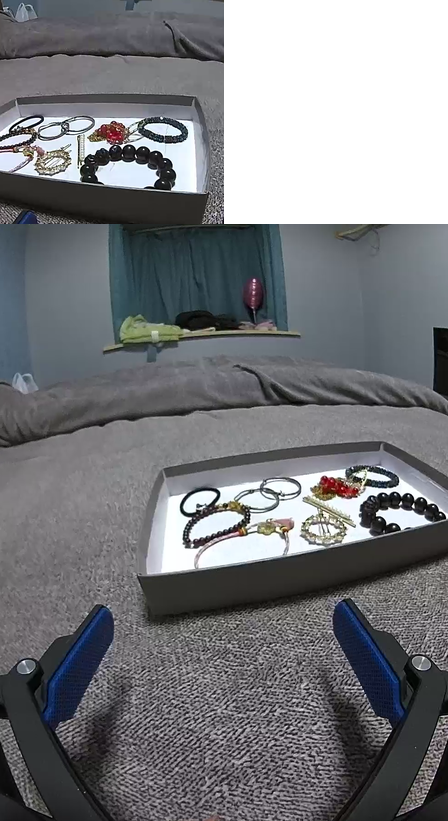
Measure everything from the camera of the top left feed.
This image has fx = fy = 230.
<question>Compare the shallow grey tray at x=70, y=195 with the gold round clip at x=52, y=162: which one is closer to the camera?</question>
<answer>The shallow grey tray</answer>
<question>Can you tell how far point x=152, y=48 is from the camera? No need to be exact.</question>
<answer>Around 75 centimetres</answer>
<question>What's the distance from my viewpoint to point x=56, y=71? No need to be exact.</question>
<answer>Around 65 centimetres</answer>
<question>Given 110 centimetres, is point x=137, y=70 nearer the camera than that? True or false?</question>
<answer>True</answer>
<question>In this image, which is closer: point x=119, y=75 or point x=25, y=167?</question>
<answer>Point x=25, y=167</answer>
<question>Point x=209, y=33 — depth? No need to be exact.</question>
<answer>Around 71 centimetres</answer>
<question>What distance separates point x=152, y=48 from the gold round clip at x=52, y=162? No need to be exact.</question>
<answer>Around 61 centimetres</answer>
